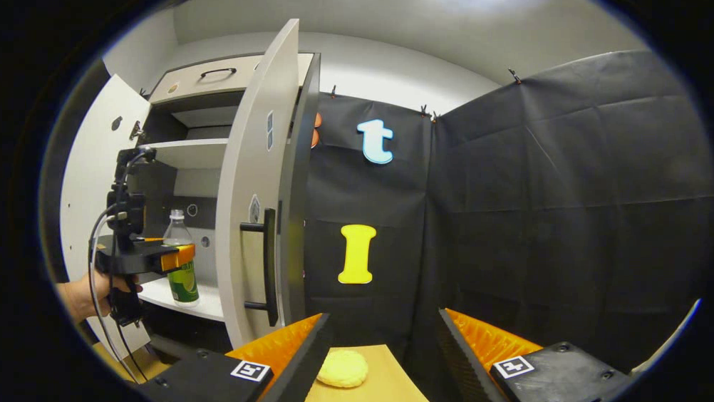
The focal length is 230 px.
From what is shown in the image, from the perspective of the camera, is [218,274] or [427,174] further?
[427,174]

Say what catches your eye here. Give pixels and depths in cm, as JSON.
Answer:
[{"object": "yellow coaster", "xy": [343, 368], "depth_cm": 53.4}]

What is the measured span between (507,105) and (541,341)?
1120 millimetres

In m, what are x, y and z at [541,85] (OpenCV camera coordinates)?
(0.759, -0.582, 0.616)

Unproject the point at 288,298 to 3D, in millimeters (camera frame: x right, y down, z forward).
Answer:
(-147, 224, 420)

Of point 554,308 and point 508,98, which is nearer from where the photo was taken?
point 554,308

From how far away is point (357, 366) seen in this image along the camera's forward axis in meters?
0.546

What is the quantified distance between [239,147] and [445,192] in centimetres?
111.7

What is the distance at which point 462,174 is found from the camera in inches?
41.10

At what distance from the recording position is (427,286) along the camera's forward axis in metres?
1.127

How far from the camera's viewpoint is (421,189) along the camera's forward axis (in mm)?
1297

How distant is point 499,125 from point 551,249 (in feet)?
2.160

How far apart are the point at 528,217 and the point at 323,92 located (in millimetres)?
1333

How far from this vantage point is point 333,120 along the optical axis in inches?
48.24

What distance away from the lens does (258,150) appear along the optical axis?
0.266 metres

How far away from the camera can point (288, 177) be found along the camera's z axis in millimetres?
452

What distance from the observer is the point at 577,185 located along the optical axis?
48.3 cm

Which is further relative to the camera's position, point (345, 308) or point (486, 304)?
point (345, 308)
